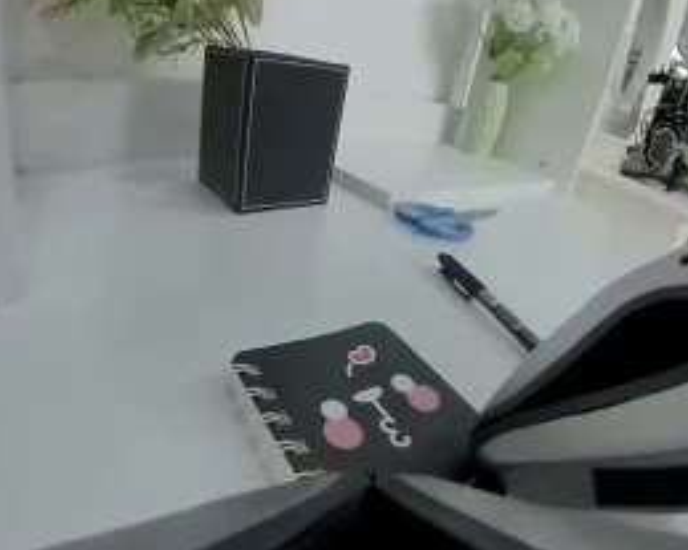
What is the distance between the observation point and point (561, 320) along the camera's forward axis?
245 millimetres

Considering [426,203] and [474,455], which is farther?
[426,203]

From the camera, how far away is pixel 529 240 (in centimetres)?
36.8

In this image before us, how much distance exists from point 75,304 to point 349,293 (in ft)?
0.482

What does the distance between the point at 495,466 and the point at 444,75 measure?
2.209ft

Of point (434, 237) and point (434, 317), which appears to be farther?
point (434, 237)

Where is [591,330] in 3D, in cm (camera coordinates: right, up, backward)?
(8.5, -1.9, -12.3)

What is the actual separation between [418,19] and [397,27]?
47 millimetres

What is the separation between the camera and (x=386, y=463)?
135mm

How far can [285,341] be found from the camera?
7.38 inches

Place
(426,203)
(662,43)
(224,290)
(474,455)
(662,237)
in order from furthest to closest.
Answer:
(662,43) → (662,237) → (426,203) → (224,290) → (474,455)

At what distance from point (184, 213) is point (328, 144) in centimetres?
12.5

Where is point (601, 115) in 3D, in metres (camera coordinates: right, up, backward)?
(0.401, 0.252, -0.534)

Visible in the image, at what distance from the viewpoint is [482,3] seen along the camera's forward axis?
1.638 ft

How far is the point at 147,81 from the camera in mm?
350

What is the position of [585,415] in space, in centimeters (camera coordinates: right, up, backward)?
(6.7, -4.0, -9.7)

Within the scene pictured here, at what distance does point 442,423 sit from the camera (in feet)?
0.489

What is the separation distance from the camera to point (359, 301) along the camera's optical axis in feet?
0.746

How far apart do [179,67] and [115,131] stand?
8.9 cm

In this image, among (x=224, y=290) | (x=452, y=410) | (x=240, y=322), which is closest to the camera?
(x=452, y=410)

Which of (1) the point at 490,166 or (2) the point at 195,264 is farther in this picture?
(1) the point at 490,166

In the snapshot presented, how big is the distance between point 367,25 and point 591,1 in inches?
13.73

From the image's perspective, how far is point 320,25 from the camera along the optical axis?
0.452 metres
